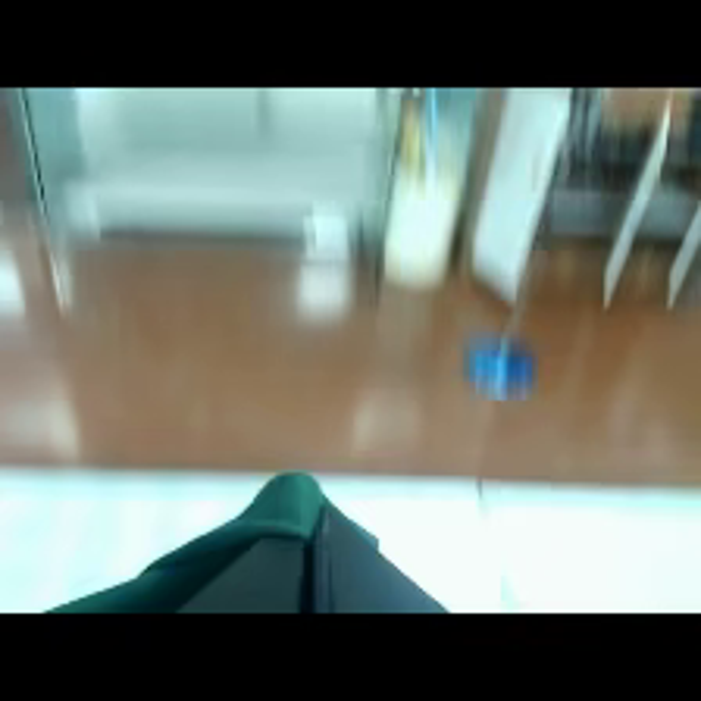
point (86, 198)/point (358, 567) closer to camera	Point (358, 567).
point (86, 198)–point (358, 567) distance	38.8 inches.
